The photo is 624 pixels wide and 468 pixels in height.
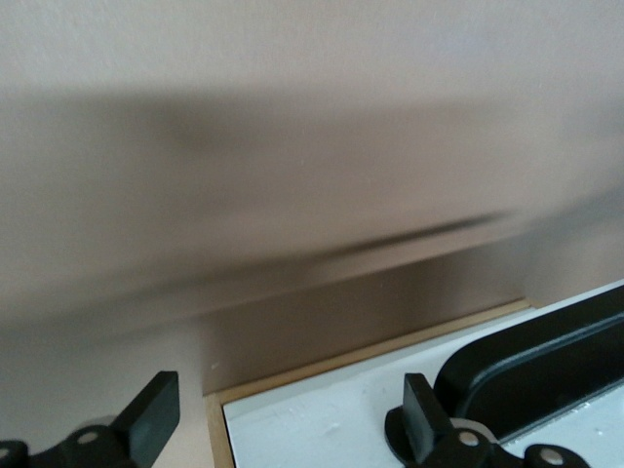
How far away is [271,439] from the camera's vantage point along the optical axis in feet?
0.860

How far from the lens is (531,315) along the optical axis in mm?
399

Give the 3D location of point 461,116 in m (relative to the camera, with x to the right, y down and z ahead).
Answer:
(0.108, -0.090, 0.277)

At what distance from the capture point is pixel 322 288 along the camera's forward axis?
0.959 ft

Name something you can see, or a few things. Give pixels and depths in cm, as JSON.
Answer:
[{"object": "handle", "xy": [545, 357], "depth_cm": 17.8}]

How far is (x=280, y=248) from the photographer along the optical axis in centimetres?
26.1

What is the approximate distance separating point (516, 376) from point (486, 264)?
20.5cm

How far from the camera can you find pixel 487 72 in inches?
10.63

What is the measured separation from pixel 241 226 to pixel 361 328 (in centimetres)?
15.0

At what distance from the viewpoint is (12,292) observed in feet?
0.668

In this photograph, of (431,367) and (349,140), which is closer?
(349,140)

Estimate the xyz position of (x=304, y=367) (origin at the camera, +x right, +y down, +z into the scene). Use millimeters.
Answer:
(-9, 110, 322)

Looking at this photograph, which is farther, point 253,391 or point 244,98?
point 253,391

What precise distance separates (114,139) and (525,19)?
281 millimetres

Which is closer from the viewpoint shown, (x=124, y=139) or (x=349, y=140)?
(x=124, y=139)

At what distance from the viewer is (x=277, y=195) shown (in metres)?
0.243

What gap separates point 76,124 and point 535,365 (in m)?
0.251

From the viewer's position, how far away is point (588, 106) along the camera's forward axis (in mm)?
328
